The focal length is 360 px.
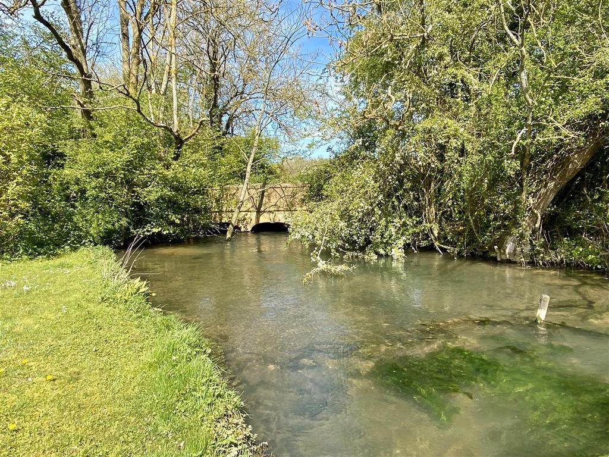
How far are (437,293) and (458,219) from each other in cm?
497

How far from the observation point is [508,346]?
5.53 m

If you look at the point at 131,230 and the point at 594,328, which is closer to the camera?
the point at 594,328

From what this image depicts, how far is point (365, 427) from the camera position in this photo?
12.3 feet

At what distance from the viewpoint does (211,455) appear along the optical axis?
9.91 feet

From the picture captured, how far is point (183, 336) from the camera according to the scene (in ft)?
16.7

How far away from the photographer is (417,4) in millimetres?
10914

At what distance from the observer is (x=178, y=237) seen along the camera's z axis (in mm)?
16359

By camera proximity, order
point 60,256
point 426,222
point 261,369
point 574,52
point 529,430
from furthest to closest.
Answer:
point 426,222
point 60,256
point 574,52
point 261,369
point 529,430

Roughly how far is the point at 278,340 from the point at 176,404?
8.16ft

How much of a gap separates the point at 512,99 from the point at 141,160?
12.1 m

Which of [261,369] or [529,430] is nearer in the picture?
[529,430]

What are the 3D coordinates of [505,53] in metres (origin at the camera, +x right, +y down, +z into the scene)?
(5.68, -4.94, 10.10)

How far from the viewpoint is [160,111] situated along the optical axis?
13664mm

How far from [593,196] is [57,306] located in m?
12.5

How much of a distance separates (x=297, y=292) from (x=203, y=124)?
12044 mm

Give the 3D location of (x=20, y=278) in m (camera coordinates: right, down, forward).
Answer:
(-5.82, 1.03, 7.34)

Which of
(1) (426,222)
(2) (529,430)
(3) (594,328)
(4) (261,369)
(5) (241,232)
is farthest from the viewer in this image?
(5) (241,232)

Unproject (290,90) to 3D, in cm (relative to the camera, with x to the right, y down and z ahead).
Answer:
(-72, -708, 1842)

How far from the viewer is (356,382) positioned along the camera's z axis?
461 centimetres

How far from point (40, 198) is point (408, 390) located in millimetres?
11610

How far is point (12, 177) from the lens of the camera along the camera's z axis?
9.44 metres

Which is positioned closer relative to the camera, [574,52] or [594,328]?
[594,328]
